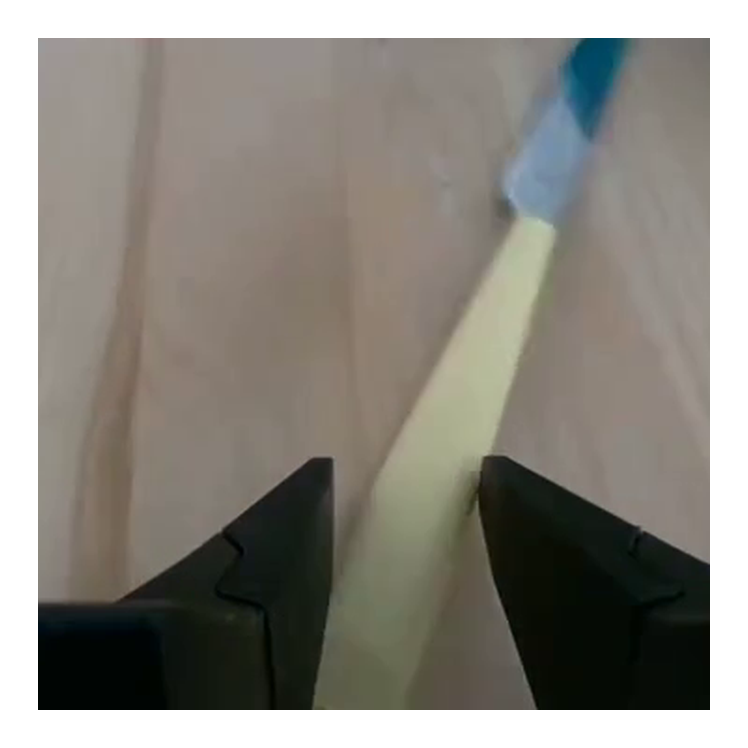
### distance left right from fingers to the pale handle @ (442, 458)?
Right by 0.8 cm

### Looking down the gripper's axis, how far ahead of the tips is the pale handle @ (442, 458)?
Roughly 1.0 cm

